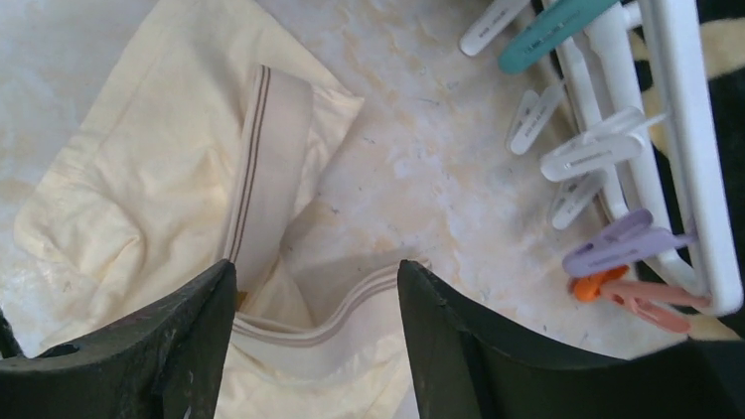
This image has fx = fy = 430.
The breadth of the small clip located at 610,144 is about 2.2cm.
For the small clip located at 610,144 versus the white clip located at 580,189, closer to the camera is the small clip.
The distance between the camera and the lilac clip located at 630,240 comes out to 24.4cm.
